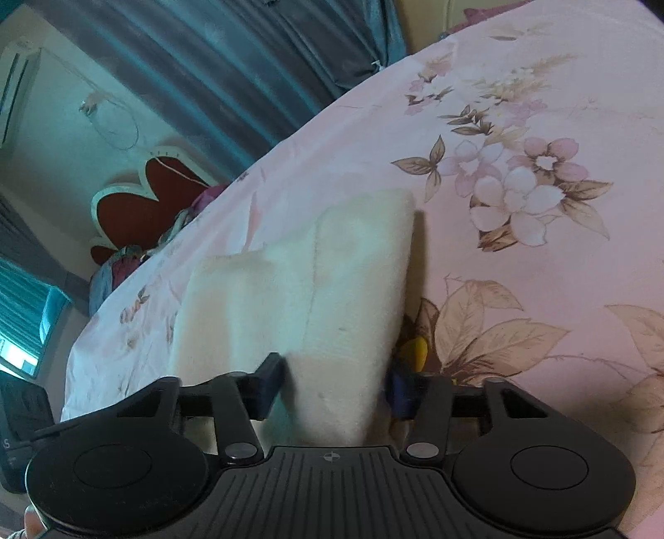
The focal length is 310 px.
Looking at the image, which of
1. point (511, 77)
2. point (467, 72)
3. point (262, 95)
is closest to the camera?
point (511, 77)

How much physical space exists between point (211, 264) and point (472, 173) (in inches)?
7.74

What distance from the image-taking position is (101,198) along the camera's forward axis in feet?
5.29

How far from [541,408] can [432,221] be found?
5.69 inches

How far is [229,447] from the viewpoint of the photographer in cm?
5.8

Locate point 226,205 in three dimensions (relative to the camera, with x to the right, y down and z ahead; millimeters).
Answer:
(-152, -117, 420)

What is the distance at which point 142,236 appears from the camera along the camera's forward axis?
1.86 meters

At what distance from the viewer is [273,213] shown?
320 millimetres

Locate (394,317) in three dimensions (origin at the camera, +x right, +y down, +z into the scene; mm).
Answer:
(26, 12, 125)

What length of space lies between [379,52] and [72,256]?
2632 mm

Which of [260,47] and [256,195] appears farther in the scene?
[260,47]

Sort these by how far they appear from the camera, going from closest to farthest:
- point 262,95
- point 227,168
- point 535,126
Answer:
point 535,126 → point 262,95 → point 227,168

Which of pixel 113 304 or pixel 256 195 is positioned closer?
pixel 256 195

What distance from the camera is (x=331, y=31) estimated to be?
99.9cm

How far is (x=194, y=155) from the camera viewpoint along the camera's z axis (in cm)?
148.3

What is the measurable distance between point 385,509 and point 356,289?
0.10 metres

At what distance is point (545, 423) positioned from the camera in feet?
0.19

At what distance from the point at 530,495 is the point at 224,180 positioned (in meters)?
1.82

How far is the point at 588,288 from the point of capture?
0.342ft

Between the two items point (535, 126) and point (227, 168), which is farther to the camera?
point (227, 168)

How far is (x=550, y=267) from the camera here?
12.3 cm

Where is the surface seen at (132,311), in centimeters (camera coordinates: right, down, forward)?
(-37.0, 4.6, 48.8)

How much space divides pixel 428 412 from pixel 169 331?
1.189 feet
